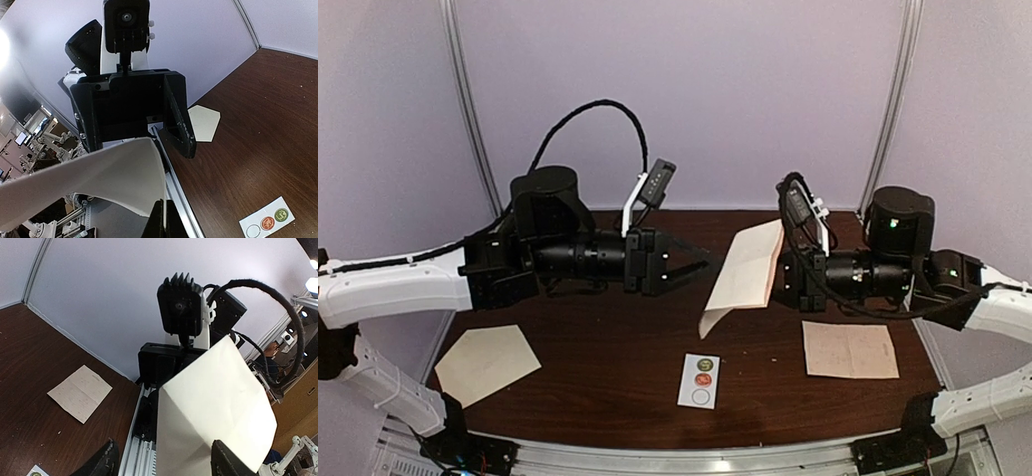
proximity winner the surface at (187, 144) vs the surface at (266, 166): The surface at (187, 144).
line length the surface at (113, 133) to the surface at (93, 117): 5.7 cm.
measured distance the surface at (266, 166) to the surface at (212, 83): 54.0 cm.
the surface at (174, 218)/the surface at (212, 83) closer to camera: The surface at (174, 218).
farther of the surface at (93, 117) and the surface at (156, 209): The surface at (93, 117).
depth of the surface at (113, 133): 17.0 cm.
